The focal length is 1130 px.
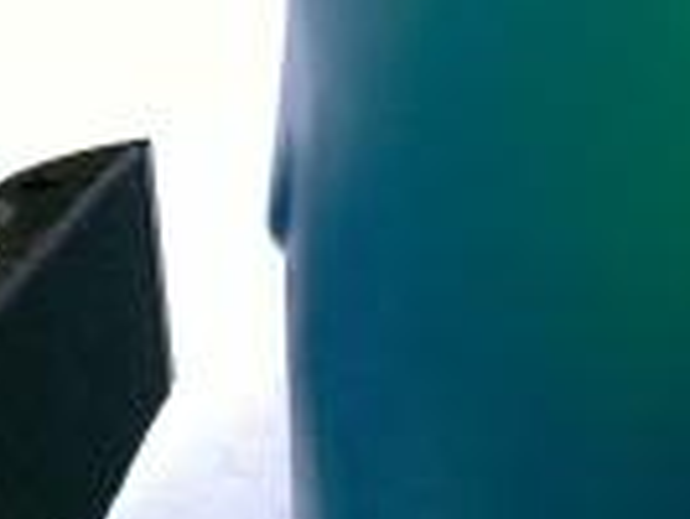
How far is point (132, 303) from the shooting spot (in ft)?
0.323

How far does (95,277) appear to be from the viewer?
0.093 meters

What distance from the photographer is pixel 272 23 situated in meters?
0.338

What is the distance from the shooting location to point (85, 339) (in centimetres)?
9.1

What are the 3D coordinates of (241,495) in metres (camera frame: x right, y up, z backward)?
(-0.017, -0.041, -0.203)

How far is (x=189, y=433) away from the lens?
0.213 m

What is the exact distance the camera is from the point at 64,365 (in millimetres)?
87

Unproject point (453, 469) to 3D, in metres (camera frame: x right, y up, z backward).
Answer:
(0.006, -0.011, -0.059)

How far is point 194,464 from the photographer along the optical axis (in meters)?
0.208

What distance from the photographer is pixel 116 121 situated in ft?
0.957

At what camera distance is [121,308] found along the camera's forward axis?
9.7cm
